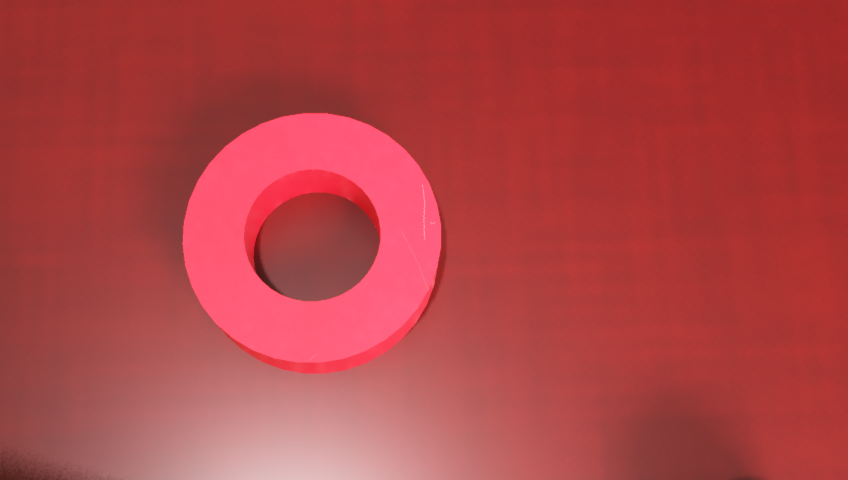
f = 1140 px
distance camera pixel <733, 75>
29.9 centimeters
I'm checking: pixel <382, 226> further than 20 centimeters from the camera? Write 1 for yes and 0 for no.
1
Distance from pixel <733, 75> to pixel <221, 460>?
16.4 centimeters
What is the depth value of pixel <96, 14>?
29.9 centimeters
